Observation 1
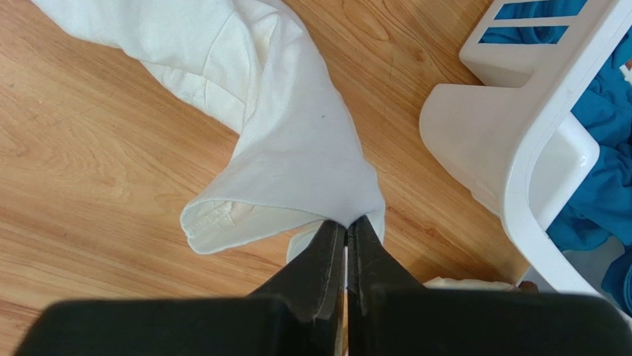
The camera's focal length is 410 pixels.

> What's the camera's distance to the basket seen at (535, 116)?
18.7 centimetres
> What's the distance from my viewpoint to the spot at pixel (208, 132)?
28.7 centimetres
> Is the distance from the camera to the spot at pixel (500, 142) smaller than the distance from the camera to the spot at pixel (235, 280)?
Yes
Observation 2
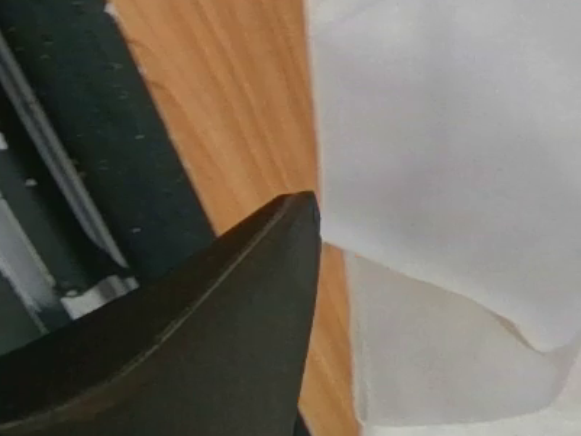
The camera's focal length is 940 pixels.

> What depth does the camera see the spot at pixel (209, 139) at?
24.7 centimetres
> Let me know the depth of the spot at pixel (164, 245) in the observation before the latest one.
30.4 centimetres
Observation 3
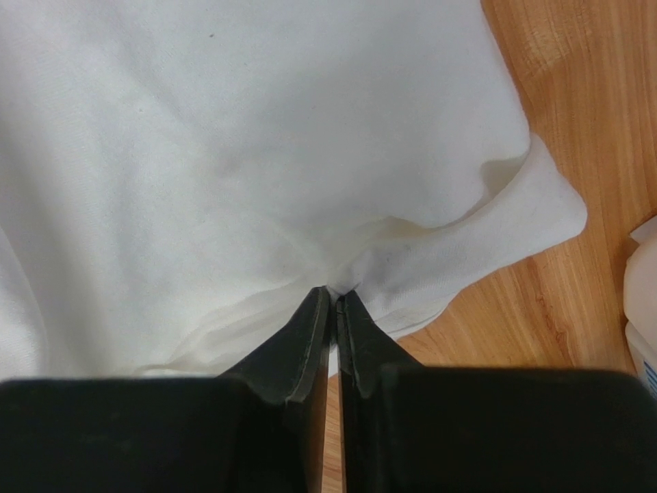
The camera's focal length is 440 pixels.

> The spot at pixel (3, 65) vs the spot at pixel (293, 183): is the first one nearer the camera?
Yes
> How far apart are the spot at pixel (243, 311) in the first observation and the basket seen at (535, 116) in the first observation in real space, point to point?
19.3 centimetres
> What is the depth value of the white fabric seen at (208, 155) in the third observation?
14.6 centimetres
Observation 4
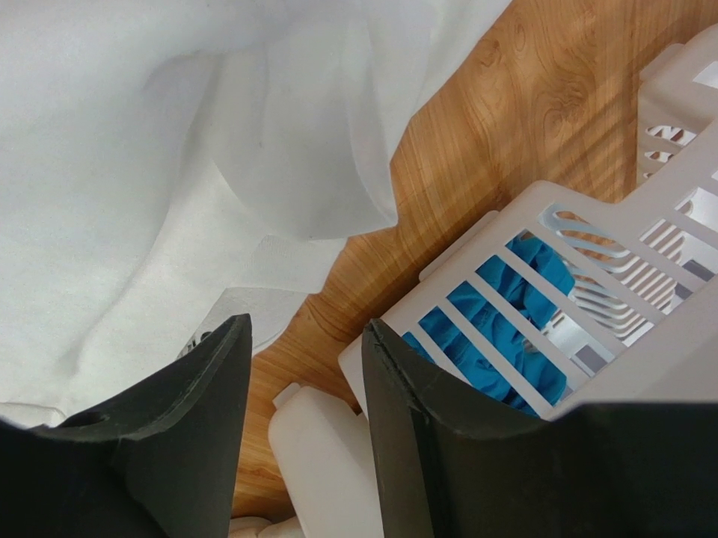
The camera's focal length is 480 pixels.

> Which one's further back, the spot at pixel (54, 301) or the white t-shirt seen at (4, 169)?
The spot at pixel (54, 301)
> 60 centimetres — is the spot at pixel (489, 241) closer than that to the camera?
Yes
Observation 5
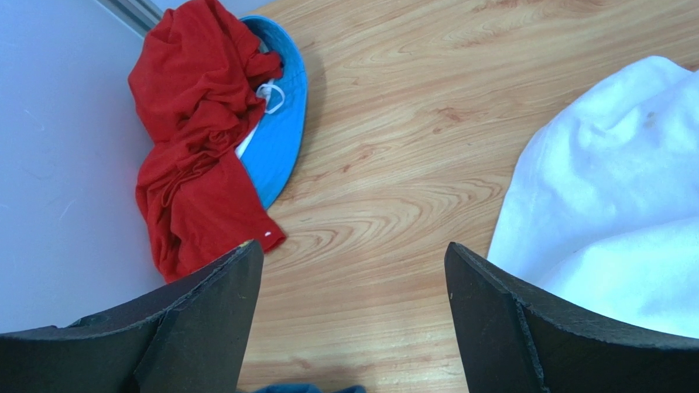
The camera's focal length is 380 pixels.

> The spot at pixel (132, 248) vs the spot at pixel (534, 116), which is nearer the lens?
The spot at pixel (534, 116)
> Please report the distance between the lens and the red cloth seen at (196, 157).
38.1 centimetres
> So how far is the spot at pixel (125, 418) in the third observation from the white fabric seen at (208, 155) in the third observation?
12.5 centimetres
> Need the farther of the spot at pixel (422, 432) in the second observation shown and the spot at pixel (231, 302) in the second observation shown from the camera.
The spot at pixel (422, 432) in the second observation shown
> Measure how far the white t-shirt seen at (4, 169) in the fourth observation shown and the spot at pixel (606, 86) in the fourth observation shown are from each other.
30.3 centimetres
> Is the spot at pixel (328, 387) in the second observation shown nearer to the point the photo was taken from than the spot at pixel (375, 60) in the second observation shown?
No
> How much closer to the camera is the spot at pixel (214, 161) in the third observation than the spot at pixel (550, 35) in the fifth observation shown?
20.3 centimetres
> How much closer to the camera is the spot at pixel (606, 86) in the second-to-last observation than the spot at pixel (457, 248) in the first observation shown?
10.4 centimetres
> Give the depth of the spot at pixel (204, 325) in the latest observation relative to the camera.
9.3 centimetres
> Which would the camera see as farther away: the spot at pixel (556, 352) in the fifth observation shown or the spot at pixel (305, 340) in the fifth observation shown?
The spot at pixel (305, 340) in the fifth observation shown
